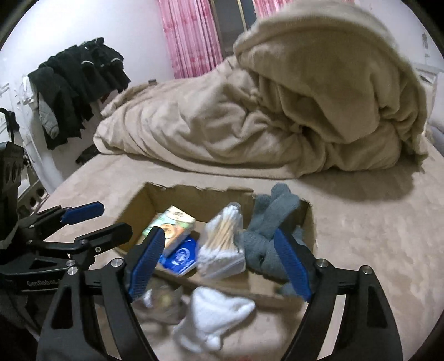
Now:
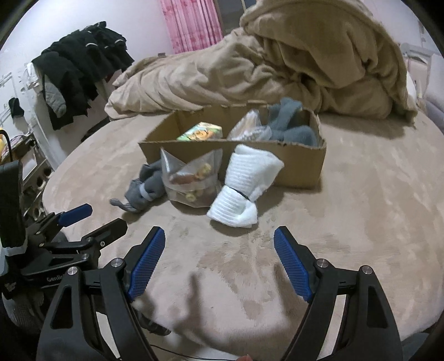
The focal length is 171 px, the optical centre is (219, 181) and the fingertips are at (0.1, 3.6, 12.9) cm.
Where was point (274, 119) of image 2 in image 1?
[261, 213]
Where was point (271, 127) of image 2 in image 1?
[254, 229]
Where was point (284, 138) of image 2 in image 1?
[267, 254]
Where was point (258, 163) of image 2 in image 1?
[219, 318]
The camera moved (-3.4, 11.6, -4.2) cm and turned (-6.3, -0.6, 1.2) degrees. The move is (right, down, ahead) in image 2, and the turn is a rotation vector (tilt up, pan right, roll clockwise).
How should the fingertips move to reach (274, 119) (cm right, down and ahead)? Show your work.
Match in image 1: (261, 213)
Lens distortion: too large to triangulate
Depth by eye ≈ 25.0 cm
Right of the camera ≈ 8.8 cm
Down from the camera ≈ -9.9 cm
Offset = (right, down, depth) - fingertips = (8.8, -9.9, 25.0) - (0.1, 3.6, 12.9) = (8.7, -13.5, 12.1) cm
Would the fingertips close on that exact spot? no
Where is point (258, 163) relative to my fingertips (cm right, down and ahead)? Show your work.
Match in image 1: (219, 318)
Lens distortion: too large to triangulate
Depth by eye ≈ 16.1 cm
Right of the camera ≈ 3.8 cm
Down from the camera ≈ -1.8 cm
Offset = (right, down, depth) - fingertips = (3.8, -1.8, 16.1) - (0.1, 3.6, 12.9) = (3.7, -5.4, 3.2) cm
Would the fingertips close on that exact spot? no
